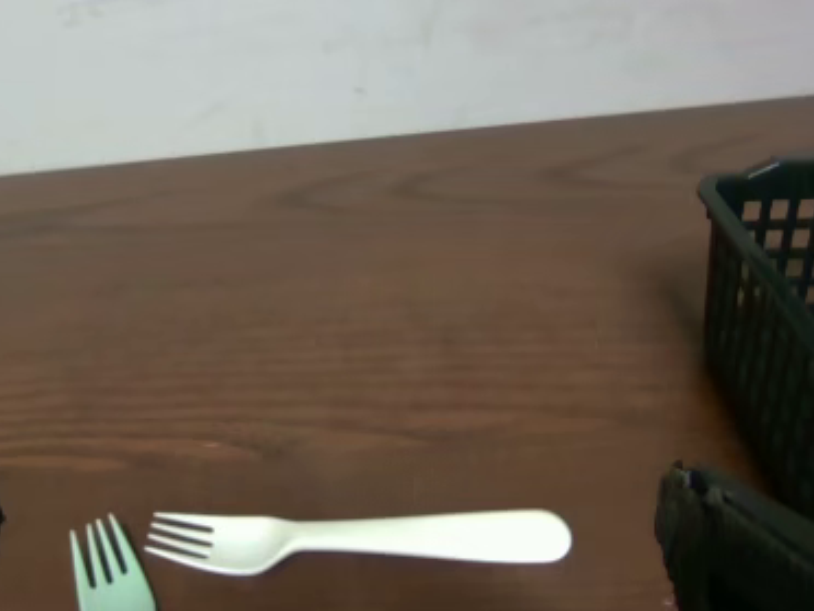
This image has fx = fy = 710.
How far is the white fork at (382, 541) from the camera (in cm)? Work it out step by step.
True size: about 16.6 cm
Edges: (147, 544), (572, 539)
Size in the image = sqrt((572 - 147)^2 + (544 - 539)^2) = 425 px
Depth = focal length * true size / size in the image = 710 * 16.6 / 425 = 27.7 cm
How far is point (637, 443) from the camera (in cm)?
30.6
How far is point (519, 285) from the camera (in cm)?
41.0
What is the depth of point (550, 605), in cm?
25.0
